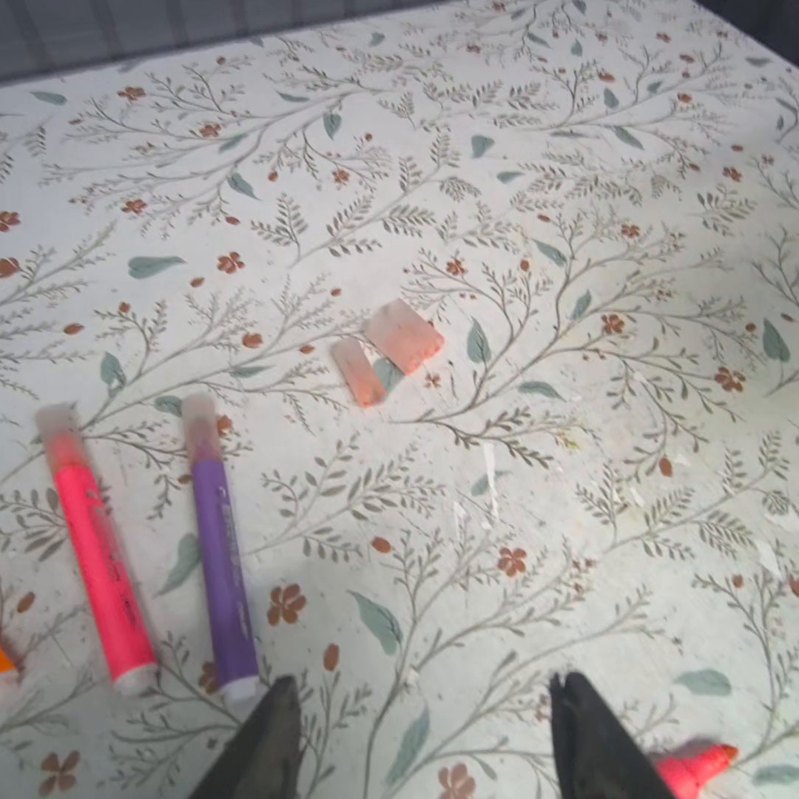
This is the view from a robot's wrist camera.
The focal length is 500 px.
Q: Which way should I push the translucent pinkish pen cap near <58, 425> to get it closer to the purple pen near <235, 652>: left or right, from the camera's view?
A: right
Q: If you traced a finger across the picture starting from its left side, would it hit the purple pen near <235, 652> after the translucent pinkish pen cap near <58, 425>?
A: yes
